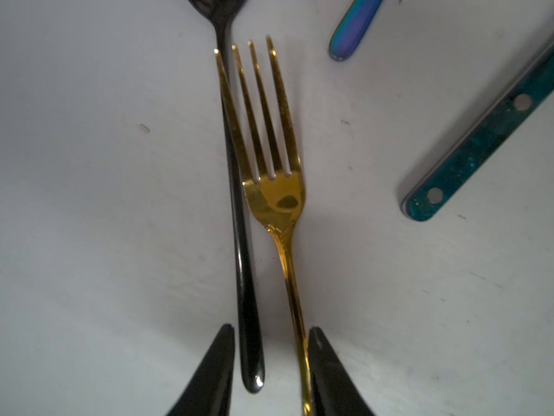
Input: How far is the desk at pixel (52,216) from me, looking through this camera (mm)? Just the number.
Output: 111
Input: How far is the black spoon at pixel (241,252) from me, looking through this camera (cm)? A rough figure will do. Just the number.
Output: 11
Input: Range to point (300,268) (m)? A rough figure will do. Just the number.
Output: 0.11
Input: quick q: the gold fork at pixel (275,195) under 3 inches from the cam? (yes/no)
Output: No.
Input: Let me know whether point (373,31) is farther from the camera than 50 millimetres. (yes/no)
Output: Yes.
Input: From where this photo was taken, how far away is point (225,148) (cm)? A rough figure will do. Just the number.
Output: 11
